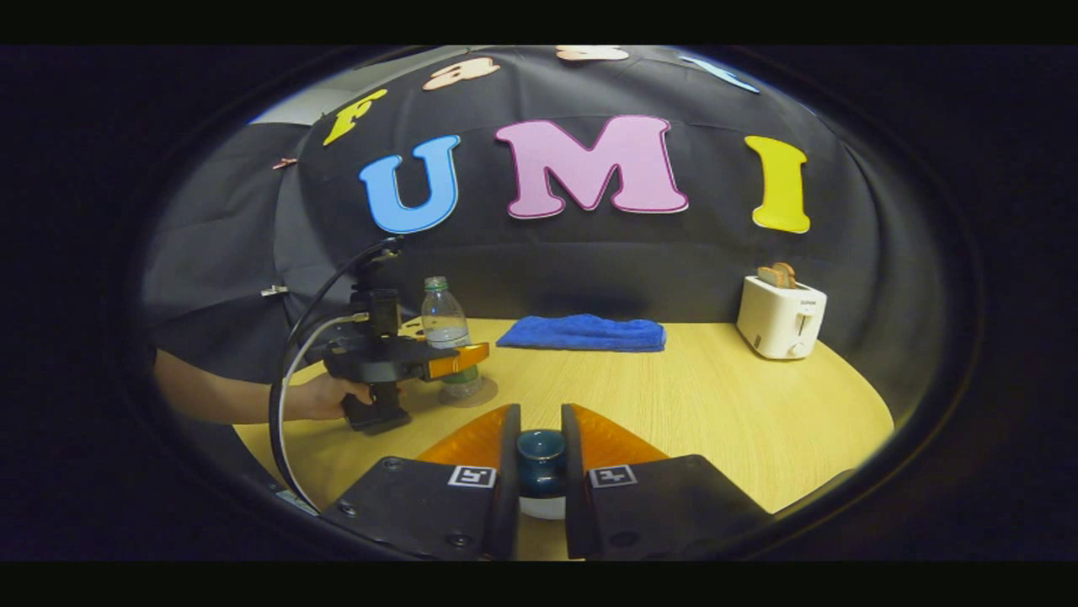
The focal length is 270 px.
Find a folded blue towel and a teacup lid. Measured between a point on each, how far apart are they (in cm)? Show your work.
Folded blue towel: pixel (583, 334), depth: about 58.1 cm
Teacup lid: pixel (541, 452), depth: about 9.6 cm
Difference in the image plane: about 9.4 cm
Depth difference = 58.1 - 9.6 = 48.5 cm
Straight-line distance = sqrt(difference in the image plane^2 + depth difference^2) = sqrt(9.4^2 + 48.5^2) = 49.4 cm
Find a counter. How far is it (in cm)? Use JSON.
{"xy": [716, 405], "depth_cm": 31.5}
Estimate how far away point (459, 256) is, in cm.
65.3
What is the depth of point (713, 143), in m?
0.382
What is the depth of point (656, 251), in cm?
53.4
